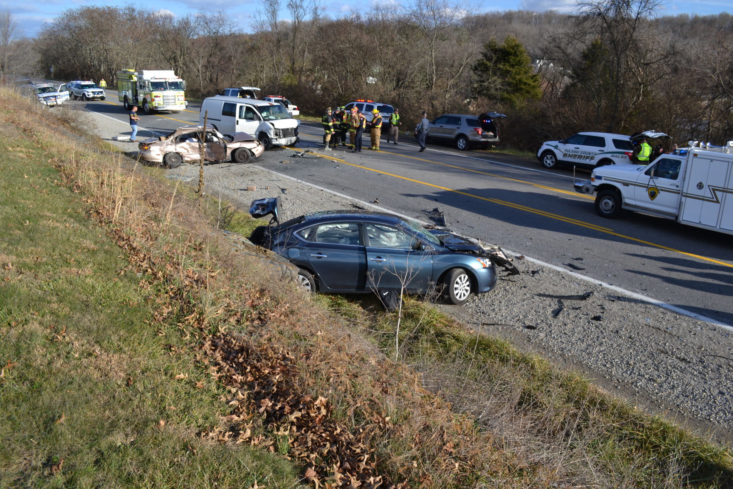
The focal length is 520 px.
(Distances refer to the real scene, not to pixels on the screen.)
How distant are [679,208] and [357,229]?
322 inches

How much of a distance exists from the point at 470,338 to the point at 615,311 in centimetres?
271

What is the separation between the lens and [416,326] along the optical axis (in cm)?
727

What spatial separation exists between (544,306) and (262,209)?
16.3ft

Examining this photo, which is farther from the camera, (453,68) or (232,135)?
(453,68)

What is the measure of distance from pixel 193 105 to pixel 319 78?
11.1 metres

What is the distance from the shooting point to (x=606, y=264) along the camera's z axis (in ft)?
32.5

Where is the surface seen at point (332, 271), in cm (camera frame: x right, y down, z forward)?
(-51, 41, 791)

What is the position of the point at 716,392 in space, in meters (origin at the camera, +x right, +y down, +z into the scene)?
(4.06, 1.71, 6.01)

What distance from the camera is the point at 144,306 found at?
228 inches

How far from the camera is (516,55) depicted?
112 feet

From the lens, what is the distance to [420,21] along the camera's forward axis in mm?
35344

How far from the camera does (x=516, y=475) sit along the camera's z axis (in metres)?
4.12

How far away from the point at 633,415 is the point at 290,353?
11.9 feet

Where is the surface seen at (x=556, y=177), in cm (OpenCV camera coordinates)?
(692, -244, 1891)

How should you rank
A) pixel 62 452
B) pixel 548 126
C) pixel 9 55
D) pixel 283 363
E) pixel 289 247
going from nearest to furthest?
pixel 62 452
pixel 283 363
pixel 289 247
pixel 548 126
pixel 9 55

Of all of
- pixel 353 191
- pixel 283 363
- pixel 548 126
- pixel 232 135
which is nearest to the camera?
pixel 283 363

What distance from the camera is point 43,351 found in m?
4.48

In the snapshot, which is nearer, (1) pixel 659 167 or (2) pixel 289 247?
(2) pixel 289 247

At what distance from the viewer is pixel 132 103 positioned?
36188mm

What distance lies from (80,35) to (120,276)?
258 feet

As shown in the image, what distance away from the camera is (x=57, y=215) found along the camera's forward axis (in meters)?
8.25

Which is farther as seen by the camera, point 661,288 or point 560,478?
point 661,288
